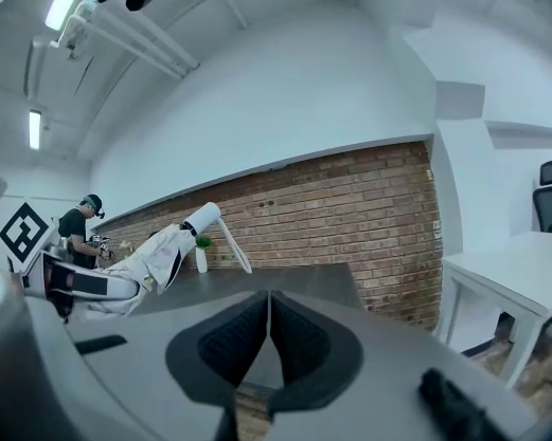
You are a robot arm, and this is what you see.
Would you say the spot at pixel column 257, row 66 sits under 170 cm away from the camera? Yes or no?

yes

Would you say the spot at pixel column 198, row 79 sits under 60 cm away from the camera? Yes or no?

no

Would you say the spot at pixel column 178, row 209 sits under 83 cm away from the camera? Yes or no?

no

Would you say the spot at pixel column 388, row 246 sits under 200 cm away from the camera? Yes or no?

yes

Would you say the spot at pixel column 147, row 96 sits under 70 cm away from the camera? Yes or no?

no

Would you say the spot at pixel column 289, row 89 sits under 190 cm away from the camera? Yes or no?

yes

